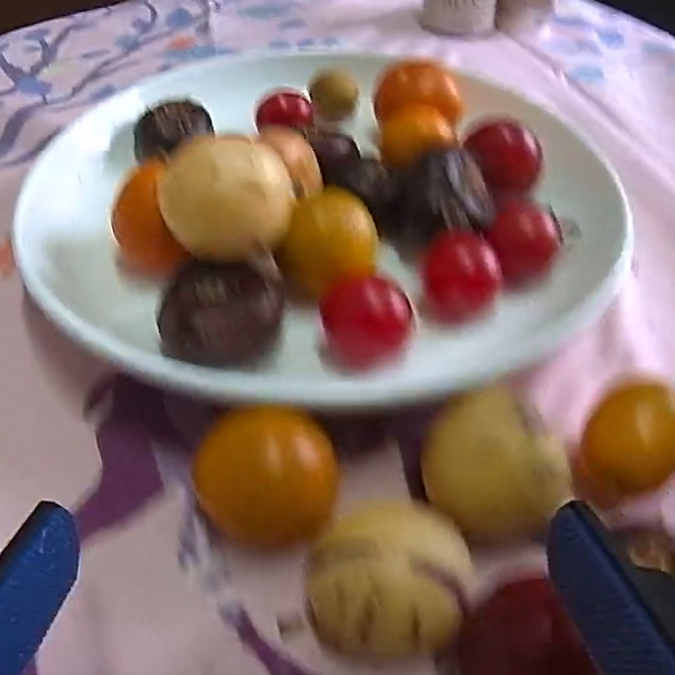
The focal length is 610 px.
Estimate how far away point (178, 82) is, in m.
0.31
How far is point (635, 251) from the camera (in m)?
0.26
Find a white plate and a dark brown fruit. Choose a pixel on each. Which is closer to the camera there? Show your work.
White plate: pixel (63, 247), depth ≈ 23.0 cm
Dark brown fruit: pixel (218, 314), depth ≈ 18.6 cm
Depths: 18.6 < 23.0
Answer: dark brown fruit
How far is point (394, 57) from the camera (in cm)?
32.4
